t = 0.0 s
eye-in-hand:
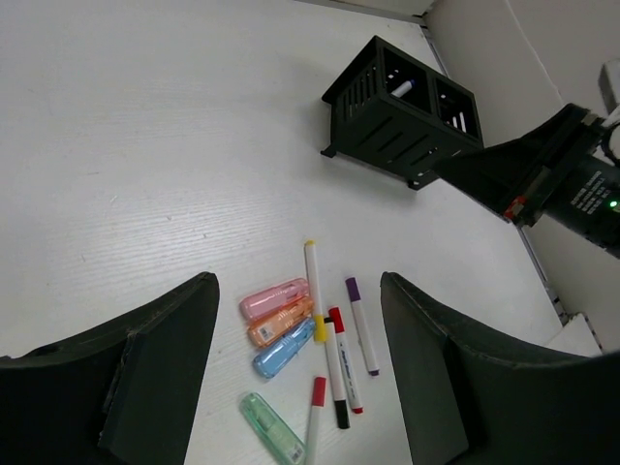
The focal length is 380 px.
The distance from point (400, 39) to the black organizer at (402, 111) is 40 centimetres.
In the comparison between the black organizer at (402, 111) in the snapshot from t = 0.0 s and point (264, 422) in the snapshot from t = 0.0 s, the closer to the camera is point (264, 422) in the snapshot from t = 0.0 s.
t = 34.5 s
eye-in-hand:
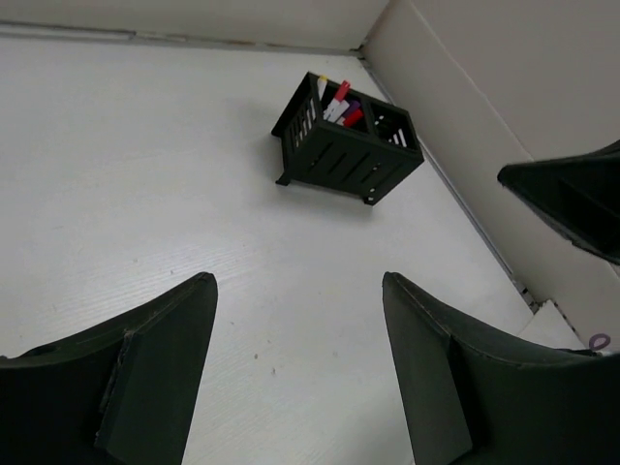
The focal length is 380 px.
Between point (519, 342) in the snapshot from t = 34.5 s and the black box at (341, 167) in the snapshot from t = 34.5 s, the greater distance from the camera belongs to the black box at (341, 167) in the snapshot from t = 34.5 s.
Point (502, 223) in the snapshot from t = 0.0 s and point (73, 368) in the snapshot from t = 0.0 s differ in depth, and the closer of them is point (73, 368) in the snapshot from t = 0.0 s.
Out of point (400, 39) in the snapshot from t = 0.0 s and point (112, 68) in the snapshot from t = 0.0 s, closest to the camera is point (112, 68) in the snapshot from t = 0.0 s.
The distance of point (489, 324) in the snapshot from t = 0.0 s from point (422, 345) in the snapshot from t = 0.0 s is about 59 centimetres.
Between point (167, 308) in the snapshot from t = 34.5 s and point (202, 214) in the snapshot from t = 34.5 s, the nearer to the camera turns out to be point (167, 308) in the snapshot from t = 34.5 s.
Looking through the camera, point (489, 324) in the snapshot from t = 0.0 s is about 61 centimetres away.
